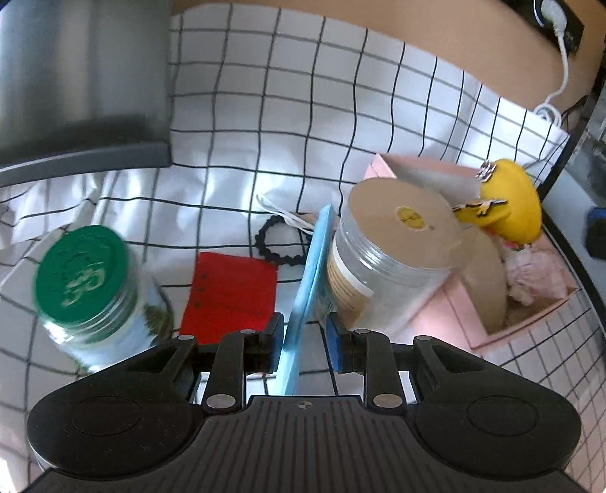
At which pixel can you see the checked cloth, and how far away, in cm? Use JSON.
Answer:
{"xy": [264, 94], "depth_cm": 23.9}

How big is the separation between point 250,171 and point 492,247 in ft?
0.753

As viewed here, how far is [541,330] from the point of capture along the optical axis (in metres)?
0.233

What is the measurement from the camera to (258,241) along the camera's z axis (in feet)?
0.813

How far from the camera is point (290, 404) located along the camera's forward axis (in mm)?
61

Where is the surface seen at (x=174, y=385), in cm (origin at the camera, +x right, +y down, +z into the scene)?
(-3.4, 3.5, 6.4)

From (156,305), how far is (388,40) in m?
0.323

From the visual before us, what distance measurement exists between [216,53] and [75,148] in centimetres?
15.6

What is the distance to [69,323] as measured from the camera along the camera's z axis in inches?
3.76

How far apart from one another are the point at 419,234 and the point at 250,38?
0.762 feet

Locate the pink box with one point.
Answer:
(530, 314)

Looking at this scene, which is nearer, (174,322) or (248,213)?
(174,322)

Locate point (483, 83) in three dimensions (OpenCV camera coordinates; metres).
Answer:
(0.243, -0.228, 0.278)

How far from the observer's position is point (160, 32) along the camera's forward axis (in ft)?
0.341

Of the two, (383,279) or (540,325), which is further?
(540,325)

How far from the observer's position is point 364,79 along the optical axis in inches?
10.21

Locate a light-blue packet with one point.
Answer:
[309, 280]

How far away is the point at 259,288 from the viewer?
0.219 meters

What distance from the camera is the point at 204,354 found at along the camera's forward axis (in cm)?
8.7

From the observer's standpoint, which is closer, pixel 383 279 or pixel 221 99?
pixel 383 279

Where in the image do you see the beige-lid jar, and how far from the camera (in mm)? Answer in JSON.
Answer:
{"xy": [394, 250], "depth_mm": 132}
